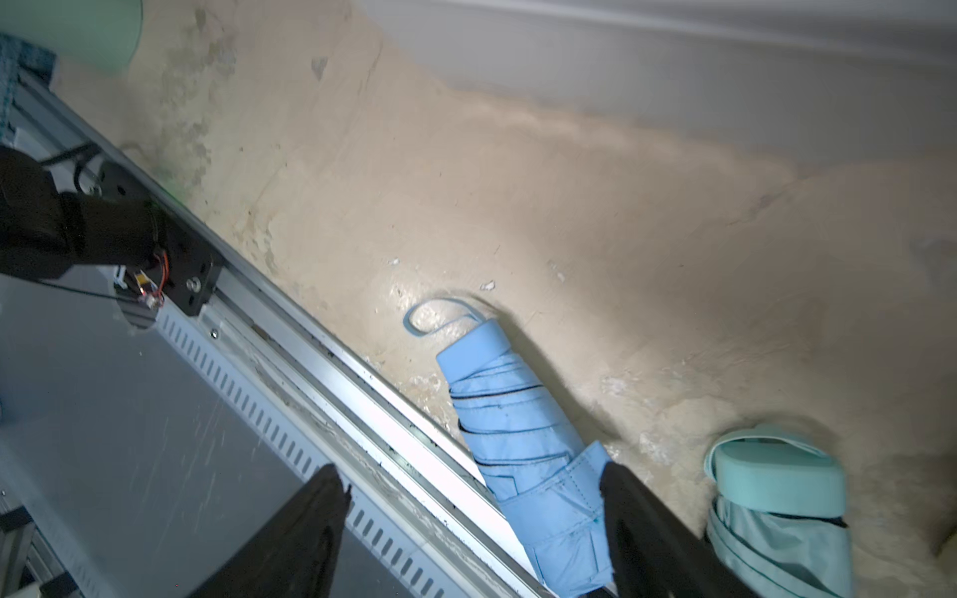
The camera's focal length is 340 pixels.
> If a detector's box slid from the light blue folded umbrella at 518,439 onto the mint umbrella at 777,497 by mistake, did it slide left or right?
right
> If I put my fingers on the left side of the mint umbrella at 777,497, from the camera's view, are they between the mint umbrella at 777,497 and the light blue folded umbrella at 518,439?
yes
